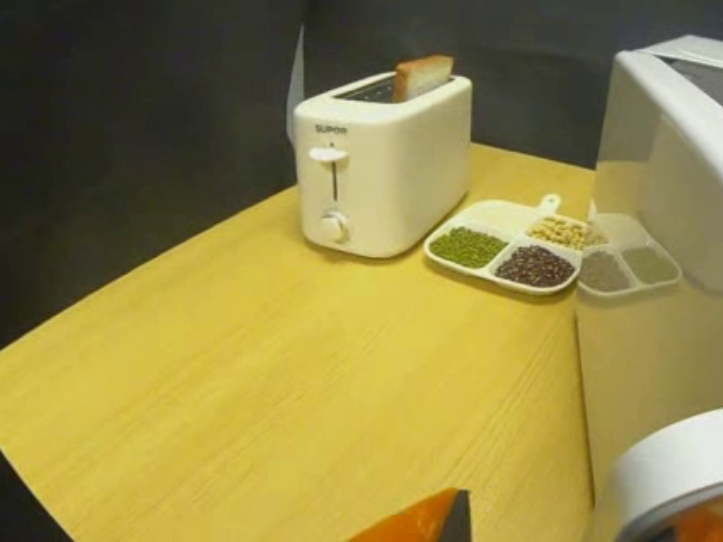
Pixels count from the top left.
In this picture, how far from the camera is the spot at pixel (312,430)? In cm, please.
37
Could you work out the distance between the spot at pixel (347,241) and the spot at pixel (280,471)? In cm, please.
27
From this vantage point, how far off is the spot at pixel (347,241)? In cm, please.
55
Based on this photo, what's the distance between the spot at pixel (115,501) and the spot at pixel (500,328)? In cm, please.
33
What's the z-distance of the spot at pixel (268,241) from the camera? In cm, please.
60
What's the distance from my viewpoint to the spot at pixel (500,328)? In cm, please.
44
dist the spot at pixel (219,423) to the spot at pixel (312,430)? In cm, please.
7
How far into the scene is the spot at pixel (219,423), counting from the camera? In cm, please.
38
